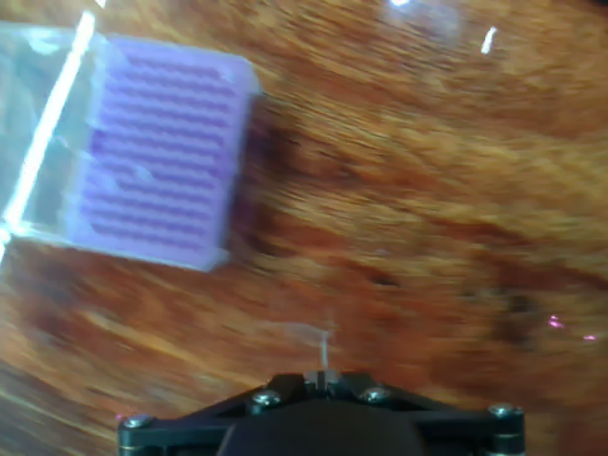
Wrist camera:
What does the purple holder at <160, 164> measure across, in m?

0.084 meters

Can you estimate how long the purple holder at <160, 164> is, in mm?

122 millimeters

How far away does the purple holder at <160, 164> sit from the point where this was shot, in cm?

32.2 centimeters

